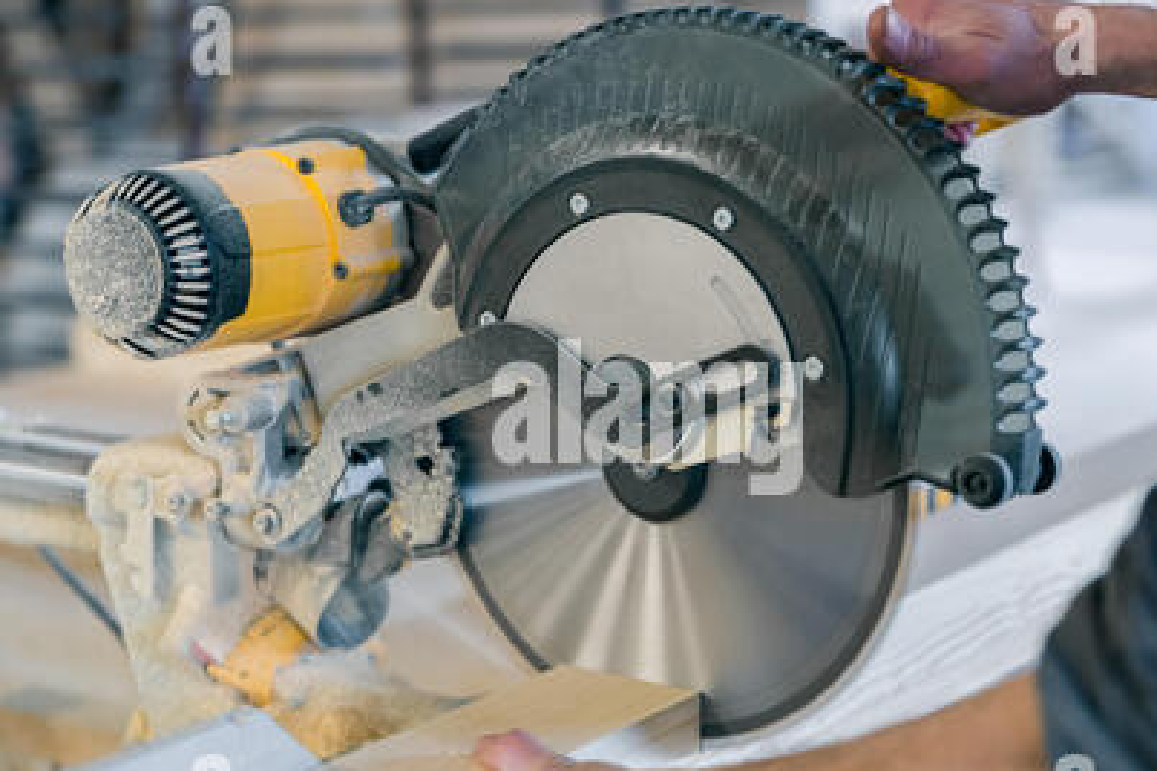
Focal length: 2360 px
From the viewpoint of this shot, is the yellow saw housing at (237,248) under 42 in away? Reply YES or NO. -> NO.
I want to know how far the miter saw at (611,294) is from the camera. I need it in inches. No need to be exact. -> 54
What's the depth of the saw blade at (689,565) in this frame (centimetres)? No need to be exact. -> 146
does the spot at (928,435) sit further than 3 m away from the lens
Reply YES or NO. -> NO.
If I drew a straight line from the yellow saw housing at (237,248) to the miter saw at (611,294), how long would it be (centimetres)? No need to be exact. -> 22
